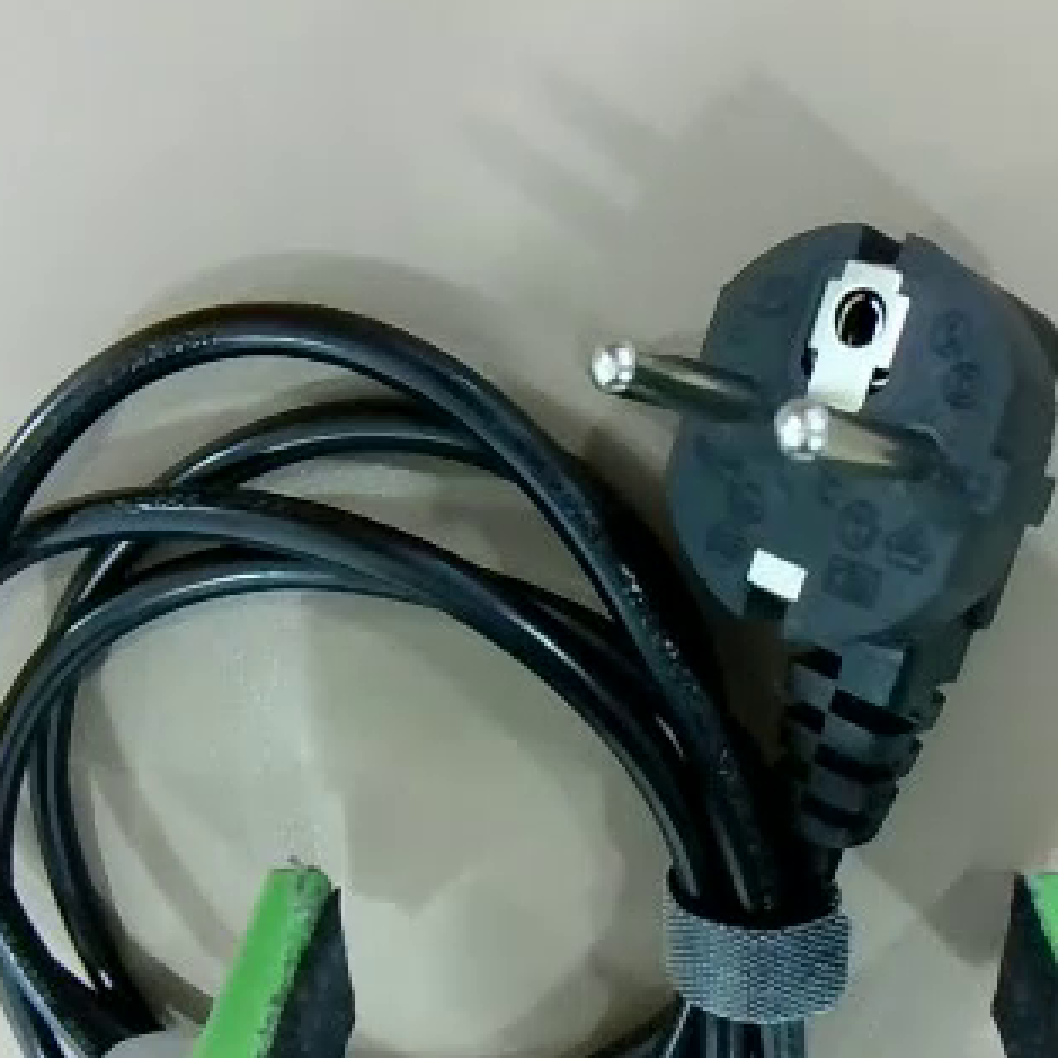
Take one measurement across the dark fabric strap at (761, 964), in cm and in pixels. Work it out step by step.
Actual size ≈ 2.0 cm
Edge pixels: (668, 959), (850, 970)
Size in pixels = √((850 - 668)² + (970 - 959)²) = 182 px
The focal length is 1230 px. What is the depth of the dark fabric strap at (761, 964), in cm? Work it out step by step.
Distance from the camera = focal length × actual size / size in pixels = 1230 × 2.0 / 182 = 13.5 cm
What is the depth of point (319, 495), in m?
0.141
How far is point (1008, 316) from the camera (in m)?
0.100
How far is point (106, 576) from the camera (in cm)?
14.2
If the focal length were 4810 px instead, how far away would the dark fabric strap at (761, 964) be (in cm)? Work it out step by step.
Distance from the camera = focal length × actual size / size in pixels = 4810 × 2.0 / 182 = 52.9 cm
